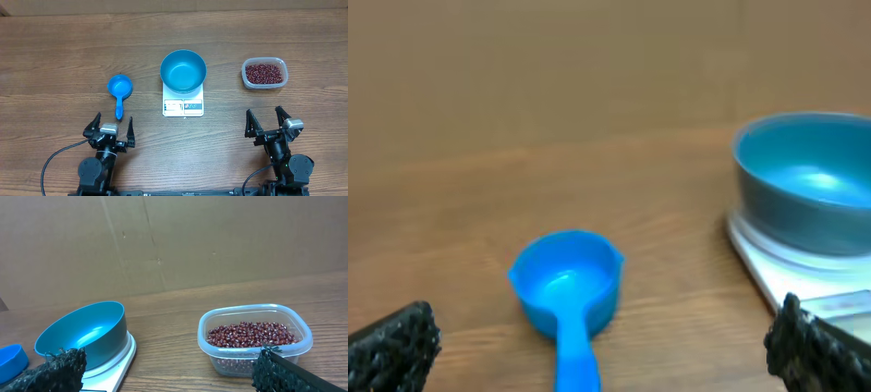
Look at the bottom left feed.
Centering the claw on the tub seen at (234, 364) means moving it 9.0 centimetres to the right and 13.2 centimetres down.
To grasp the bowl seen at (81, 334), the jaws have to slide left.
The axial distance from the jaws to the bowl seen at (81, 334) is 25.6 centimetres.
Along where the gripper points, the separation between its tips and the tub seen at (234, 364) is 12.2 centimetres.
